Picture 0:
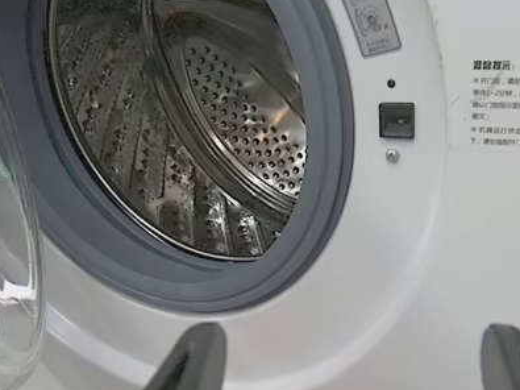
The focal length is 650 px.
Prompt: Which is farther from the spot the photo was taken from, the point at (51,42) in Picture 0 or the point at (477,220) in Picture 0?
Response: point at (51,42) in Picture 0

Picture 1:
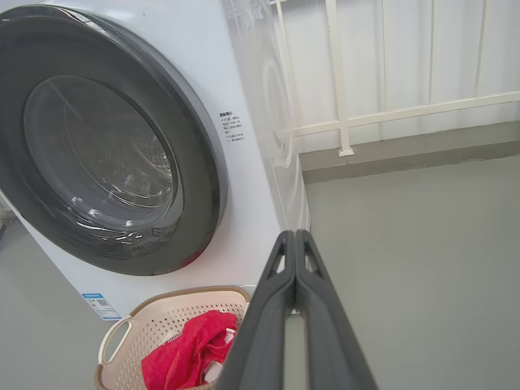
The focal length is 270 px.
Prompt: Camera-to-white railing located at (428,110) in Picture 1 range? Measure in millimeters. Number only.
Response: 1219

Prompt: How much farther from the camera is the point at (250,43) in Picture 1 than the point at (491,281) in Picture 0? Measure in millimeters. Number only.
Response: 94

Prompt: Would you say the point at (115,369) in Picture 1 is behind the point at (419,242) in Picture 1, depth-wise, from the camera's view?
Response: no

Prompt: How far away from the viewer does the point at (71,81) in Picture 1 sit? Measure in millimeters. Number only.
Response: 493

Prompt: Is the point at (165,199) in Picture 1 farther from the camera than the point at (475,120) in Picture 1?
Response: no

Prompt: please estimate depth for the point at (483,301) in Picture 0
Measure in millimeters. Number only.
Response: 396

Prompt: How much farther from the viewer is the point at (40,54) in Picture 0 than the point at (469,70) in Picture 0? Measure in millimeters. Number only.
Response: 256

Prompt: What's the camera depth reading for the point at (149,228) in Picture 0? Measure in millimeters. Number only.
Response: 661

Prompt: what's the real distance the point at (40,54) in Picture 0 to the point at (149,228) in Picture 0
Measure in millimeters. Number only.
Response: 182

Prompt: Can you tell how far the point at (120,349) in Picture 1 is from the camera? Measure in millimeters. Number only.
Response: 564

